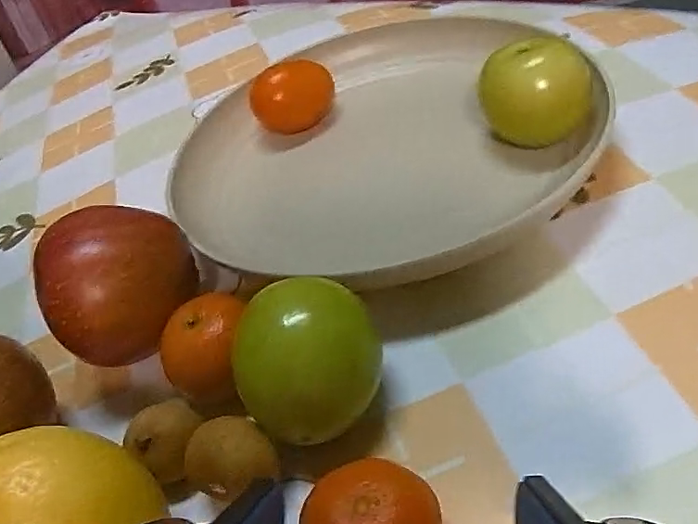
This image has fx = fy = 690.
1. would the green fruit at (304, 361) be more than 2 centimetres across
yes
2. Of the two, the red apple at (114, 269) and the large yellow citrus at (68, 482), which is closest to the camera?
Of the red apple at (114, 269) and the large yellow citrus at (68, 482), nearest the camera position is the large yellow citrus.
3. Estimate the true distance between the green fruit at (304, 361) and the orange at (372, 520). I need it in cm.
Straight-line distance, the green fruit at (304, 361) to the orange at (372, 520): 5.6 centimetres.
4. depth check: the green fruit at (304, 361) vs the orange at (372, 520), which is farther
Of the green fruit at (304, 361) and the orange at (372, 520), the more distant from the viewpoint is the green fruit.
